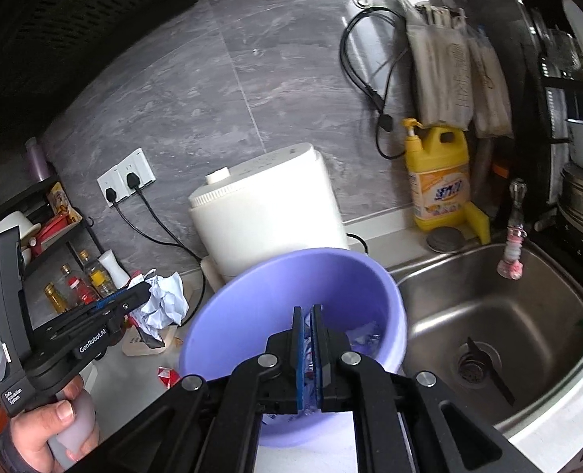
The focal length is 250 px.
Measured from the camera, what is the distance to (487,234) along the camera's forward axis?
1.190 feet

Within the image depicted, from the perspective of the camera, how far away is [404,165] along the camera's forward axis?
18.82 inches

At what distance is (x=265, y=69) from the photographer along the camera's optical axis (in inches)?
15.67

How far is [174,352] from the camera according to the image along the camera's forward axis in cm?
42.3

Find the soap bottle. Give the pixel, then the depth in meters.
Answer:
[438, 174], 0.403 meters

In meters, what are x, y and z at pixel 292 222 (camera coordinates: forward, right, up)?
(0.296, 0.001, 0.017)

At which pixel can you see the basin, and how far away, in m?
(238, 294), 0.264 m

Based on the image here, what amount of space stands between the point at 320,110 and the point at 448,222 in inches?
13.95

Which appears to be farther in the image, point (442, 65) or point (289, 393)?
point (442, 65)

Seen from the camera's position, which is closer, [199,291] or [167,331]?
[167,331]

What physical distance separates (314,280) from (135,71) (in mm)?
580

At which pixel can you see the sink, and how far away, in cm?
(501, 326), 34.8 cm

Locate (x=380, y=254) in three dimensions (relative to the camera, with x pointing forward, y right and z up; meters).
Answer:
(0.480, 0.183, -0.036)

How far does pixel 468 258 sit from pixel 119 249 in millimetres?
868

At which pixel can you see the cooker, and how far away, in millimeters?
(262,214), 288 millimeters

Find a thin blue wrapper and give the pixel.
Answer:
(309, 358)

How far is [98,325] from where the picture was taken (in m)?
0.109

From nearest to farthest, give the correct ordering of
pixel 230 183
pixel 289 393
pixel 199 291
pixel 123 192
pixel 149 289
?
pixel 289 393 < pixel 149 289 < pixel 230 183 < pixel 123 192 < pixel 199 291

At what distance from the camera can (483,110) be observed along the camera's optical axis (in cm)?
32.7

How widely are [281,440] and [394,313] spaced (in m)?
0.108

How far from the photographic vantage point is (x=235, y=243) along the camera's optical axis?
0.307 m

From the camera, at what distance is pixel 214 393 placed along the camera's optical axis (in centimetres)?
6.6
